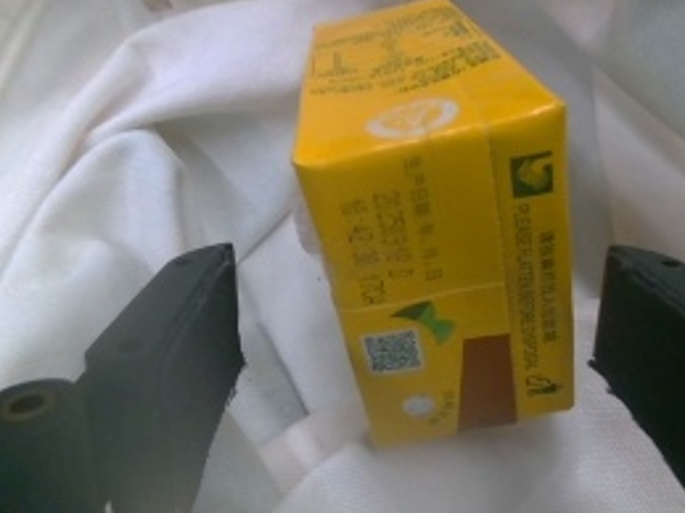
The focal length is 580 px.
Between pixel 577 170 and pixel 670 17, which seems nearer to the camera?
pixel 670 17

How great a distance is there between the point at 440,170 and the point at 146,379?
0.142ft

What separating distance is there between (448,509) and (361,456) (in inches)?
0.79

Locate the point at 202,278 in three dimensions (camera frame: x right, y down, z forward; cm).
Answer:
(-2.2, 0.3, 9.1)

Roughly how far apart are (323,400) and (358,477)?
0.044 metres

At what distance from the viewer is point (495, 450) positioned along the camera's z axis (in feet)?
0.393

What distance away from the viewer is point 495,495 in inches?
4.62

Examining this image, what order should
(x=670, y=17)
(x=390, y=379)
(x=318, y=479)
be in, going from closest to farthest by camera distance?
(x=390, y=379), (x=318, y=479), (x=670, y=17)

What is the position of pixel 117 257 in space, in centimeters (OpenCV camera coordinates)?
(-5.9, 0.0, 15.4)

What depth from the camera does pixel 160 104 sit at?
0.576 feet

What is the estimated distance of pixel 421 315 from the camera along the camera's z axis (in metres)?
0.087

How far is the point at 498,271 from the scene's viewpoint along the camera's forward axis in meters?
0.076

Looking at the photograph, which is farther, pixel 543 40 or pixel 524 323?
pixel 543 40

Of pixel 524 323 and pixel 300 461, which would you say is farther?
pixel 300 461

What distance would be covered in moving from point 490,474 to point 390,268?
0.207ft

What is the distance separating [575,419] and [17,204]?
0.514 feet

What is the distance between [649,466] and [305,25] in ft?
0.530

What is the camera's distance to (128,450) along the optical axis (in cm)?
6.9

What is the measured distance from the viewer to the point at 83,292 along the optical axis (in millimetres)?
142

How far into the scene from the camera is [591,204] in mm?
195

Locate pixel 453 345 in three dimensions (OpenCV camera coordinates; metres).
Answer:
(0.020, 0.016, 0.102)

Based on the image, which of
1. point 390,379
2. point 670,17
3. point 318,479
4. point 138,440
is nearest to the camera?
point 138,440

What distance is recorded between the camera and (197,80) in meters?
0.179
